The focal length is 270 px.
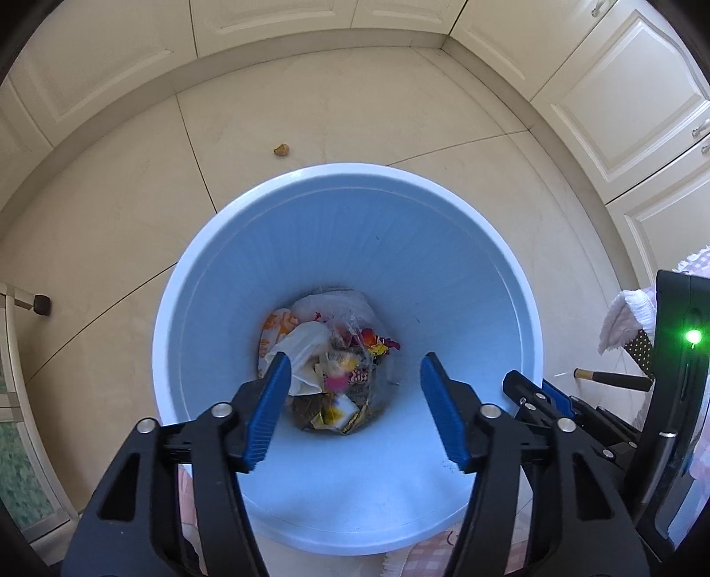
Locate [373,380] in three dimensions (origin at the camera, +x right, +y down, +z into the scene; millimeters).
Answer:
(24, 118, 340)

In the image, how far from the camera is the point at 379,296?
328 millimetres

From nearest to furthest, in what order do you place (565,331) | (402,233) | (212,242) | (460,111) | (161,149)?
(212,242) → (402,233) → (161,149) → (565,331) → (460,111)

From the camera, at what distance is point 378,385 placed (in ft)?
1.12

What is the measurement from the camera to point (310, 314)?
33.7cm

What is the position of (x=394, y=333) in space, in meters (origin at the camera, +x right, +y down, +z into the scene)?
(0.050, 0.056, 0.344)

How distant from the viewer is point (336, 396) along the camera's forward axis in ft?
1.02

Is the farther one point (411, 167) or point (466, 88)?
point (466, 88)

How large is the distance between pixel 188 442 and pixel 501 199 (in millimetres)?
668

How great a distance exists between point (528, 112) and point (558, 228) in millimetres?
428

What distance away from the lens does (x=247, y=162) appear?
438 mm

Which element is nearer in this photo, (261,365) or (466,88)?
(261,365)

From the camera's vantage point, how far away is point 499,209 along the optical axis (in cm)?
53.3

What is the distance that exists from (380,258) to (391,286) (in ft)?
0.15

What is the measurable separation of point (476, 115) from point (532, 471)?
847 mm

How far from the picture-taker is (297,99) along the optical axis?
1.646ft

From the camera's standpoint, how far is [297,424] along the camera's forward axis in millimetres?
298

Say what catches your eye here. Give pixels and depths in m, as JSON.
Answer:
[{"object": "wrappers", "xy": [337, 377], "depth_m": 0.316}, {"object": "blue bin", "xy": [212, 275], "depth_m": 0.156}]
